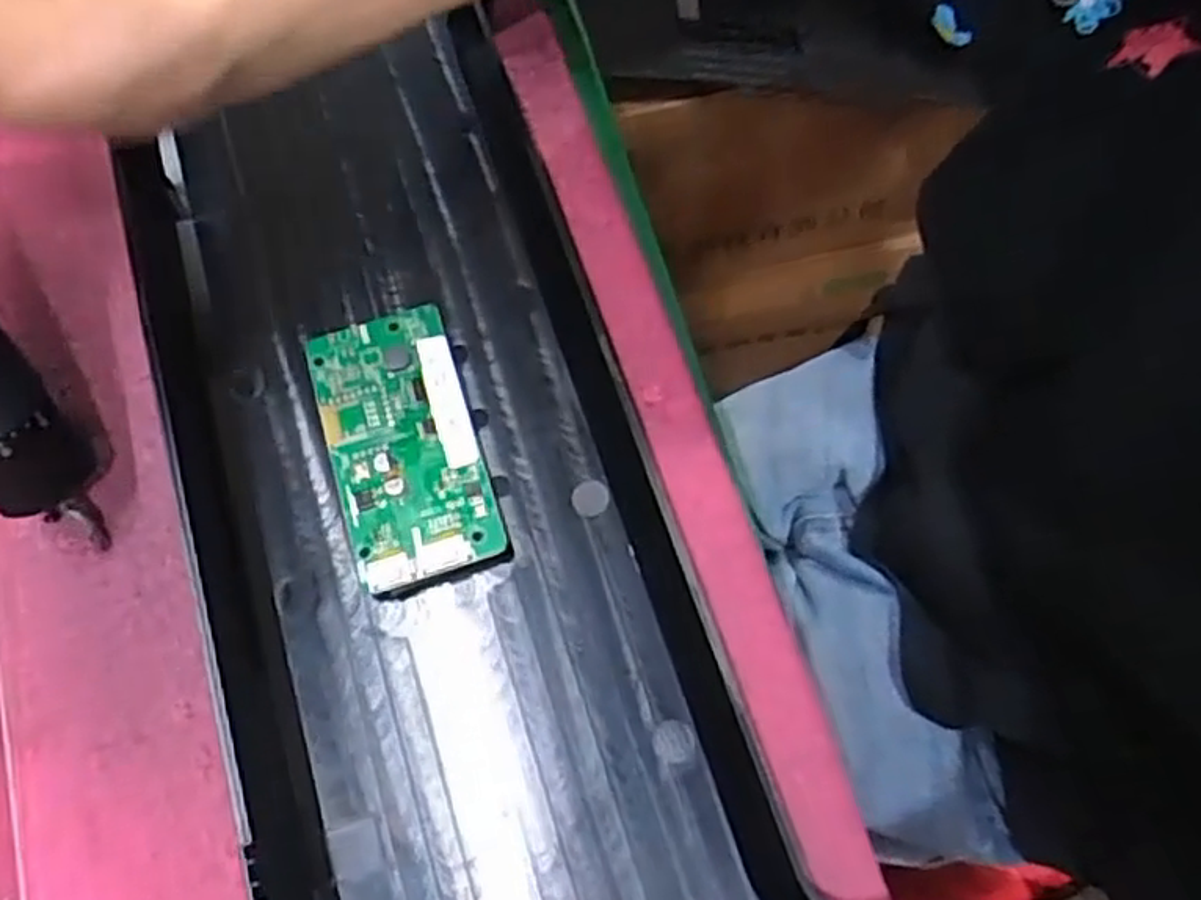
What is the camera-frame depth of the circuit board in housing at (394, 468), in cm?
32.3
